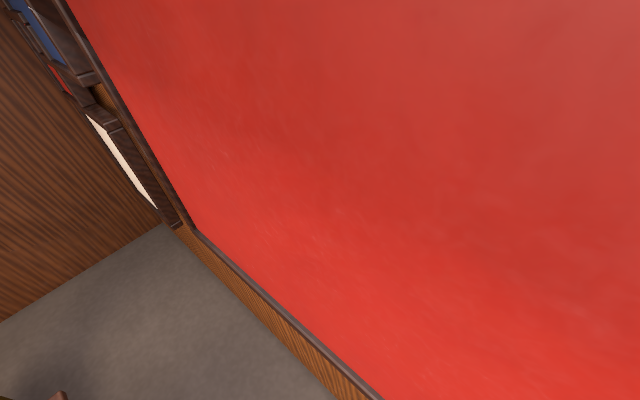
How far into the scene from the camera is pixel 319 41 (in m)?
0.255

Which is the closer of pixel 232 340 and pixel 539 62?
pixel 539 62

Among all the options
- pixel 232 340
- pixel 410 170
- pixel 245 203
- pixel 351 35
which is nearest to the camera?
pixel 351 35

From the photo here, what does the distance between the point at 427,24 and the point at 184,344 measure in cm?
273.5

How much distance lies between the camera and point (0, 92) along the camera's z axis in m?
2.019

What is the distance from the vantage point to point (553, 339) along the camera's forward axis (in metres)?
0.263

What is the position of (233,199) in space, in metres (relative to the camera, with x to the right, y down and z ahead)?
(-0.212, -0.001, 0.687)

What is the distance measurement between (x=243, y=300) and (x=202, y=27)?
2.336m

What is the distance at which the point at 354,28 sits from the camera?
22.5 cm

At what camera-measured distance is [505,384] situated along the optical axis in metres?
0.354

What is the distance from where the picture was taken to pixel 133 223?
311.7 cm

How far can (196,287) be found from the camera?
2.672 metres

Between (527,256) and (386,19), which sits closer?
(386,19)

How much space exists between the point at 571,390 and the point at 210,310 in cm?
264.1

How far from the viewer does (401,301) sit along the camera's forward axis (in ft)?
1.356

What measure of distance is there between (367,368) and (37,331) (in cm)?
324.9

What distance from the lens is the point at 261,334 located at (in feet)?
7.524

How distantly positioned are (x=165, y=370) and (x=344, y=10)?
8.883 feet

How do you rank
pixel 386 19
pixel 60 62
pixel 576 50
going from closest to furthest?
pixel 576 50
pixel 386 19
pixel 60 62

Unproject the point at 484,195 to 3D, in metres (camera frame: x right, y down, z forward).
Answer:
(0.134, -0.004, 0.229)

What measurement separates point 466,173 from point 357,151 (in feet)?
0.365

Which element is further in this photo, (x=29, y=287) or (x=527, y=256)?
(x=29, y=287)

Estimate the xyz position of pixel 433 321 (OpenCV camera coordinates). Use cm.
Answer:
(15.6, 16.7, 38.5)
